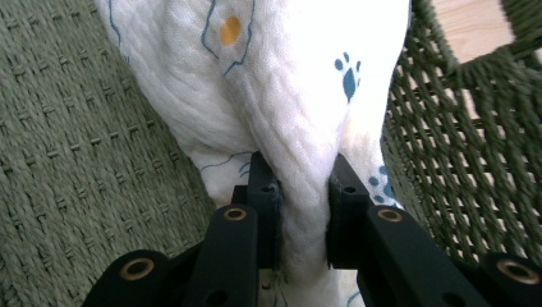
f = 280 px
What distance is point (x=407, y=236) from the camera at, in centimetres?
6.4
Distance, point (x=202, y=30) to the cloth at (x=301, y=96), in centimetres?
3.6
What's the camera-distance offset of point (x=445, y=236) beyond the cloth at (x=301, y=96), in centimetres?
13.2
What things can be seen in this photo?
A patterned white cloth, black gripper fingers, a green woven surface and a bit of light wood.
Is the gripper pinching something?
Yes, its two black fingers are closed around part of a cloth.
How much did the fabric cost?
I can't tell the fabric's price from the photo.
